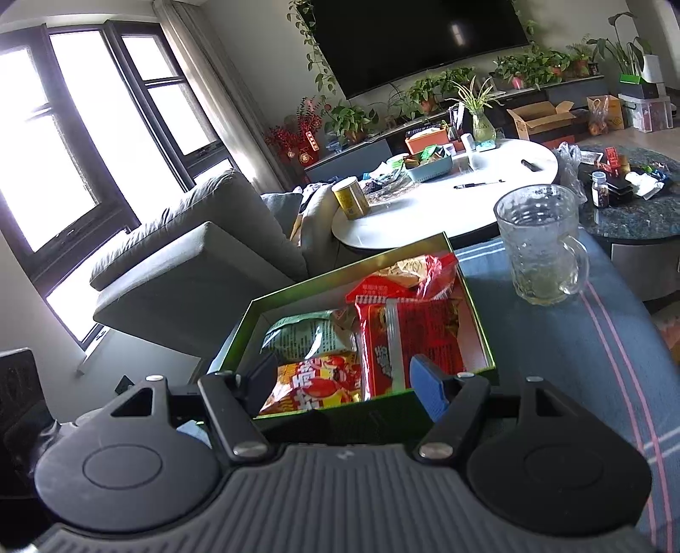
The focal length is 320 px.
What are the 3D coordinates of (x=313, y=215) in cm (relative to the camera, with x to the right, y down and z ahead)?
(-8.4, -19.1, 88.1)

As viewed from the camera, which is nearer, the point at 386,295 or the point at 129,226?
the point at 386,295

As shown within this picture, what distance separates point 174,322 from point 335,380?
0.612 meters

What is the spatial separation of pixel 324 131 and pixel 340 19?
2.986 feet

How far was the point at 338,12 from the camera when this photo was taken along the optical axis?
1653 mm

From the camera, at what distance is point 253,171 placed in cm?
210.6

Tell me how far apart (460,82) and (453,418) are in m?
2.371

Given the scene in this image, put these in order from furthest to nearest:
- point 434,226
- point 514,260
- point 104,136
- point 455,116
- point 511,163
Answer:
point 104,136 → point 455,116 → point 511,163 → point 434,226 → point 514,260

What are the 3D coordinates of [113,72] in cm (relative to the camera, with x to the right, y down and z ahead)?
(-139.1, -127.2, 119.9)

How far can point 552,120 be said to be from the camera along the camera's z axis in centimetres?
145.7

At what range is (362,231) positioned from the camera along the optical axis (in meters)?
0.846

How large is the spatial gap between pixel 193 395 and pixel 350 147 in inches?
89.23

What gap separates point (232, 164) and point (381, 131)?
43.85 inches

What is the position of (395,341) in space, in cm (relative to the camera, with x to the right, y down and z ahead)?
(3.9, 4.3, 23.0)

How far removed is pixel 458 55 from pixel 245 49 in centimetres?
160.7

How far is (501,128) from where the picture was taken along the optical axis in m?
1.830

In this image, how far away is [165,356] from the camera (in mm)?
1177

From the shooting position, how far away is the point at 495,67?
174.1cm

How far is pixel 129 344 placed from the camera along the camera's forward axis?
1024 mm

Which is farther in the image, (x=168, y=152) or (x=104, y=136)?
(x=168, y=152)

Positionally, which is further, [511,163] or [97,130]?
[97,130]

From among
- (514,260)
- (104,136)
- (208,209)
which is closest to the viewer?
(514,260)

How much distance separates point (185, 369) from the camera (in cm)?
125.2
